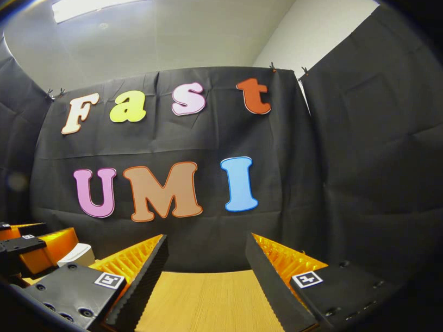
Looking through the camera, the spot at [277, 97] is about 92.3 centimetres away.
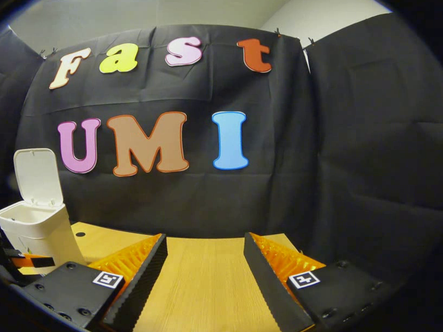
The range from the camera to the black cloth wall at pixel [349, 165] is 64.6 centimetres.
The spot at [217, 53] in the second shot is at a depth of 71.6 centimetres.
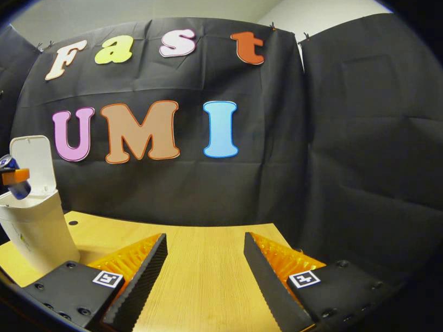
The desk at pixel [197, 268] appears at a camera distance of 45.1 centimetres.
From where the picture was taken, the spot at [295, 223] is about 87.0 centimetres away.
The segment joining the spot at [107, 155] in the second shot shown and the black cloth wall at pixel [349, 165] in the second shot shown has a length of 108.5 centimetres.
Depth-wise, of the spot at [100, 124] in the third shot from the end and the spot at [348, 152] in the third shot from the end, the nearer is the spot at [348, 152] in the third shot from the end.
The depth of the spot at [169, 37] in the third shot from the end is 139.2 centimetres.
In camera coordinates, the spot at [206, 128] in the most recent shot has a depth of 74.5 centimetres.
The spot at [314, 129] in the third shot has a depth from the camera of 78.9 centimetres.
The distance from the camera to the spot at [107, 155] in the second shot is 69.6 centimetres.
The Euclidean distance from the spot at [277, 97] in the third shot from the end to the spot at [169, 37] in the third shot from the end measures 148.7 centimetres.
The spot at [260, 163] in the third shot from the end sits 82.2 centimetres from the camera.
